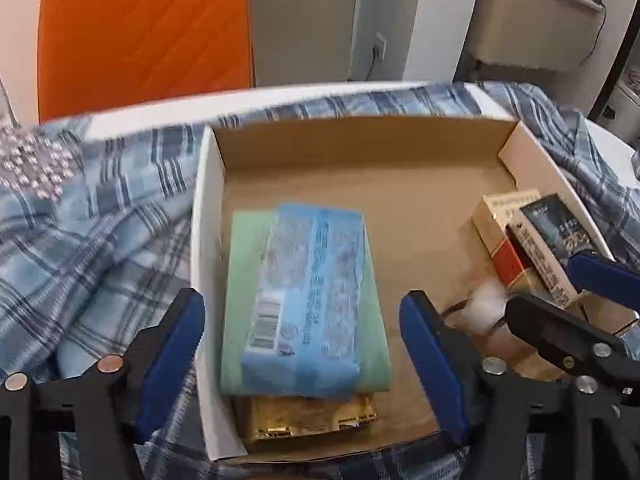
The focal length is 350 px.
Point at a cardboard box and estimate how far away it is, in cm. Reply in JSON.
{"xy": [358, 148], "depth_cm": 23.9}
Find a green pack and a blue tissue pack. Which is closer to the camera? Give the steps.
Green pack: pixel (250, 256), depth ≈ 16.6 cm
Blue tissue pack: pixel (312, 296), depth ≈ 12.3 cm
Compare the depths: 12.3 < 16.6
Answer: blue tissue pack
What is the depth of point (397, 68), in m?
1.199
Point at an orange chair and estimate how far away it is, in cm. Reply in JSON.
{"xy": [147, 16], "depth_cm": 41.2}
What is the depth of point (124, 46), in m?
0.438
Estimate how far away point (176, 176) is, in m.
0.238
